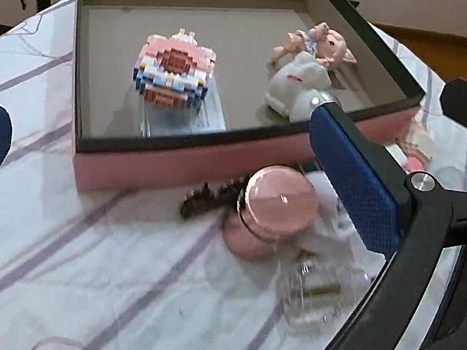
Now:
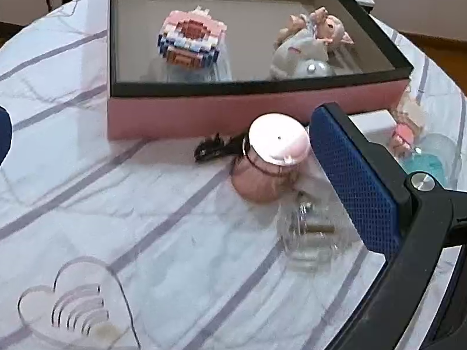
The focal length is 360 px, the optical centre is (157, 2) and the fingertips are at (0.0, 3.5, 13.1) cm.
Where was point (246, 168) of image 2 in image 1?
[240, 226]
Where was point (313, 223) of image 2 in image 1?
[317, 283]
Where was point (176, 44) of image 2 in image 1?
[155, 82]
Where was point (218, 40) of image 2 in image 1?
[207, 74]
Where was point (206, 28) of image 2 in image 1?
[191, 59]
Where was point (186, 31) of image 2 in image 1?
[168, 63]
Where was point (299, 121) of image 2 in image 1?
[302, 170]
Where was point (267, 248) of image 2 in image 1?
[265, 314]
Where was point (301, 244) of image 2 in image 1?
[303, 308]
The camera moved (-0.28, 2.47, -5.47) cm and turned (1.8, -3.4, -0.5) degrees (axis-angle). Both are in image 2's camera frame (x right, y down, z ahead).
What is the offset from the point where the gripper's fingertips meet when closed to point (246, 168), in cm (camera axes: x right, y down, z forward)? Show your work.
In image 1: (240, 226)
Lens distortion: too large to triangulate
Estimated depth ≈ 21.9 cm
Right of the camera ≈ 6.0 cm
Down from the camera ≈ 11.2 cm
Offset = (right, down, depth) - fingertips = (6.0, 11.2, 21.9) - (0.0, 3.5, 13.1) = (6.0, 7.7, 8.8) cm
Between the fingers? no
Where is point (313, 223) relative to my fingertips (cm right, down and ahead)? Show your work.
In image 1: (317, 283)
Lens distortion: too large to triangulate
Estimated depth ≈ 20.1 cm
Right of the camera ≈ 11.0 cm
Down from the camera ≈ 15.6 cm
Offset = (right, down, depth) - fingertips = (11.0, 15.6, 20.1) - (0.0, 3.5, 13.1) = (11.0, 12.1, 7.0) cm
Between the fingers? no
